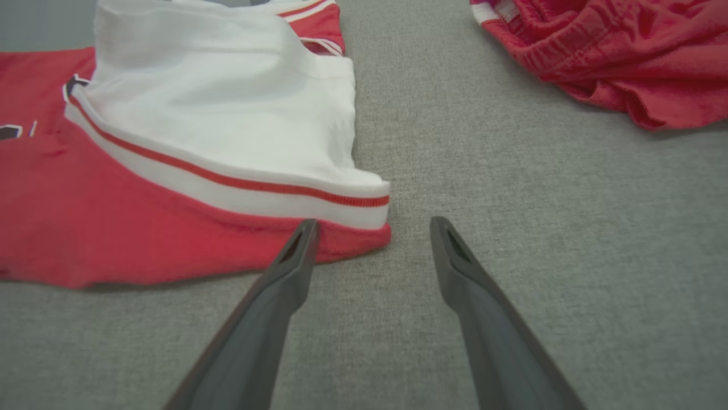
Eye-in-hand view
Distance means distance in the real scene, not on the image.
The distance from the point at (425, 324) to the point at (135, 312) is 11.4 cm.
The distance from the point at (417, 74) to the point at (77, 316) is 20.9 cm.
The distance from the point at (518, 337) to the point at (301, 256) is 6.0 cm.
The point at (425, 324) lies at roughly 9.8 cm from the camera.
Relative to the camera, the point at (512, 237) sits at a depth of 11.1 cm.
